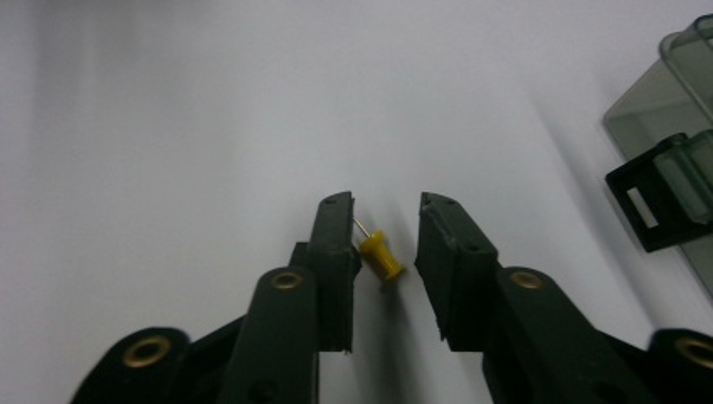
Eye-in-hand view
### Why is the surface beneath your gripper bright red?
The surface beneath my gripper isn't red; it's a whitish, pale grey colour.

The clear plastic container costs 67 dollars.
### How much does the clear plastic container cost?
67 dollars

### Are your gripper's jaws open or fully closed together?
My gripper's jaws are open, with a gap between them.

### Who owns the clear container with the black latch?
I can't tell from the photo who owns that container.

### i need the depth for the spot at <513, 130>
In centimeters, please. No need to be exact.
13cm.

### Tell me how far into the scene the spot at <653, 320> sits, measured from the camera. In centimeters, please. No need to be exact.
11cm.

